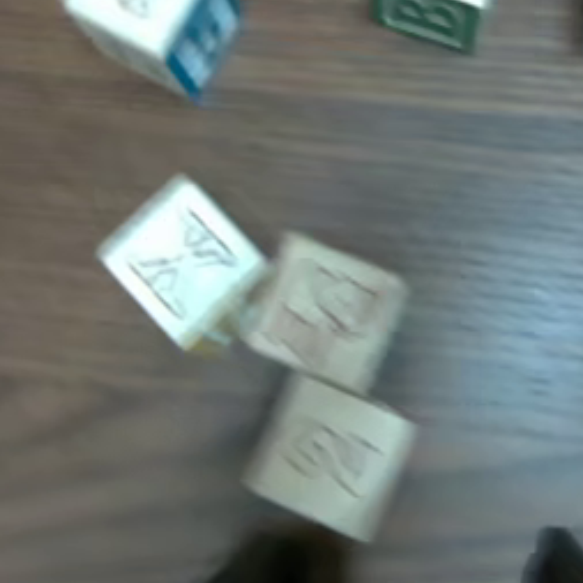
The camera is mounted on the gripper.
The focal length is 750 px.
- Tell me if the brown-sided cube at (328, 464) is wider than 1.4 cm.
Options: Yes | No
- Yes
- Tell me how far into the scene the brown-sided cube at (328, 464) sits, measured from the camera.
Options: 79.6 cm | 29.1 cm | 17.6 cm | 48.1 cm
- 17.6 cm
